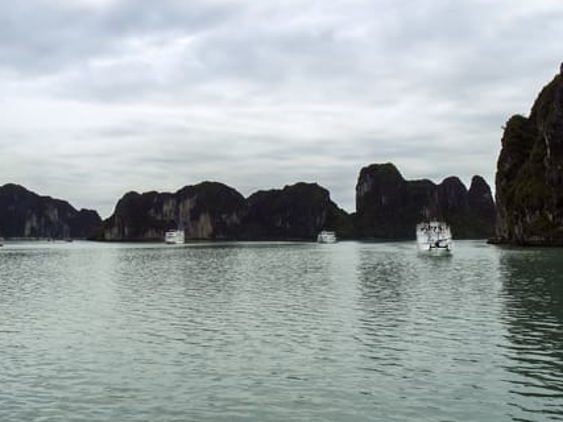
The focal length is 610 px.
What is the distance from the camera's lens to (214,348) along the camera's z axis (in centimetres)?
3087

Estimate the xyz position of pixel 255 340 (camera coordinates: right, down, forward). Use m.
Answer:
(-1.42, 6.94, 32.83)

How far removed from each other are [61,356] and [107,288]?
36.1 m

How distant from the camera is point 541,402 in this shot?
69.8 ft

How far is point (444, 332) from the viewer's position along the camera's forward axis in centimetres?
3488

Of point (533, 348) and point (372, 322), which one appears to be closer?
point (533, 348)

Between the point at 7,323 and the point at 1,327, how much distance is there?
1.63 m

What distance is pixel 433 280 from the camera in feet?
232

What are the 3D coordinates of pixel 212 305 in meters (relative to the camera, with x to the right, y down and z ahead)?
(-5.43, 7.45, 48.40)

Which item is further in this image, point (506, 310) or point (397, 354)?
point (506, 310)

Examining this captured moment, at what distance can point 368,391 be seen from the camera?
2272 cm

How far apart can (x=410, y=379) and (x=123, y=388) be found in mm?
11132

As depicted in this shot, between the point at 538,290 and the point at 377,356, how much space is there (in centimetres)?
3458

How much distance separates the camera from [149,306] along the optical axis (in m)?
47.9

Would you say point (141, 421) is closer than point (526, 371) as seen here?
Yes

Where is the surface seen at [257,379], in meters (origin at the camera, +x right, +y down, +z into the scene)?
(-0.95, 6.69, 24.49)

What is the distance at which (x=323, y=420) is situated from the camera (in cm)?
1929

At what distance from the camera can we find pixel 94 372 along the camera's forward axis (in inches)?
1012

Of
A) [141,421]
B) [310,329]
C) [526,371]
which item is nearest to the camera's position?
[141,421]

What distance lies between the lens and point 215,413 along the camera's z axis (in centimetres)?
2000

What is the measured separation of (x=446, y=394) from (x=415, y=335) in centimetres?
1215

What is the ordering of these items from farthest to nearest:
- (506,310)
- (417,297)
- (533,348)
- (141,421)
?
(417,297), (506,310), (533,348), (141,421)

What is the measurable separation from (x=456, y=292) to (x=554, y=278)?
20405mm
